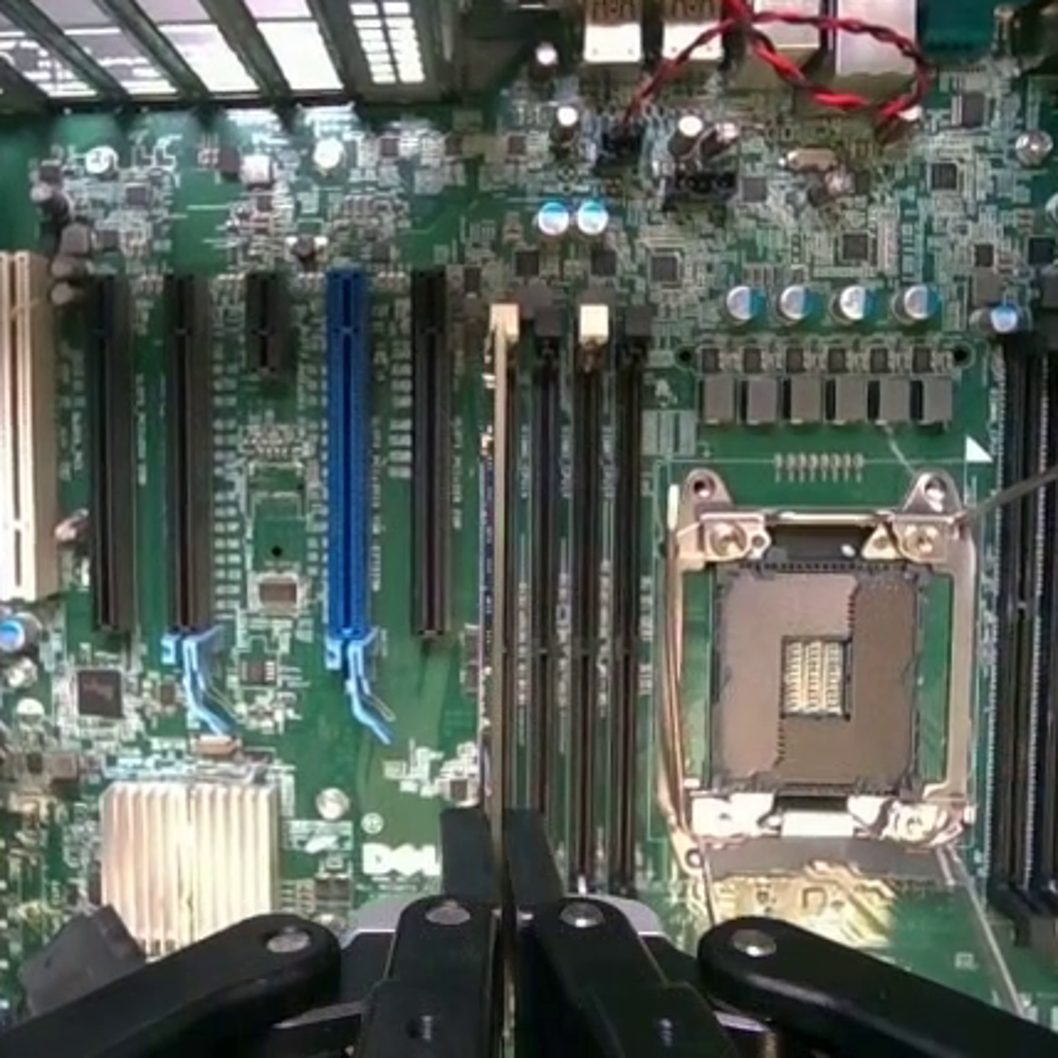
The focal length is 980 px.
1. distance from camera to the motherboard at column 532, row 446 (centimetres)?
That's 24.4 cm.
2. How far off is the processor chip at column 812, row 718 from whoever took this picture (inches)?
9.6 in or so.
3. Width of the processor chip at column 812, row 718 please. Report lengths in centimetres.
About 4.8 cm.
